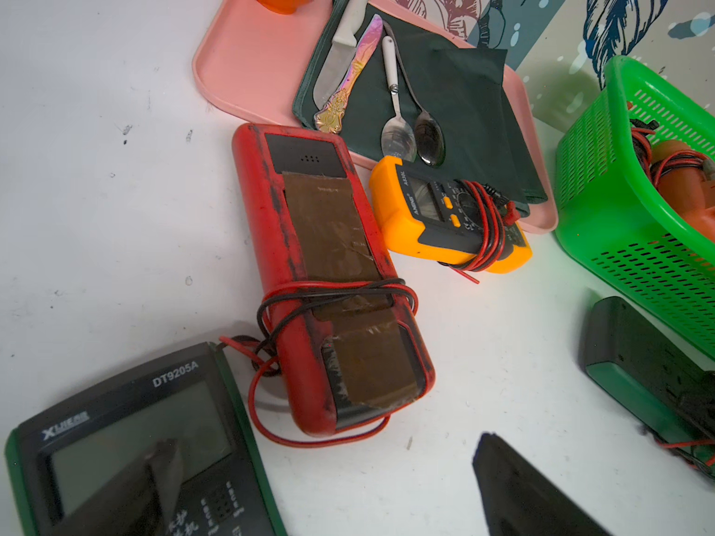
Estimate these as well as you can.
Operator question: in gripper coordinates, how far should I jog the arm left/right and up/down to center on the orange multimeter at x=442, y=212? Right 8.3 cm, then up 2.2 cm
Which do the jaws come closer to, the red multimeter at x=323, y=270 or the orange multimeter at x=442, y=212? The red multimeter
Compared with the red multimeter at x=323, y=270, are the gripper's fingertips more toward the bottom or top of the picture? Bottom
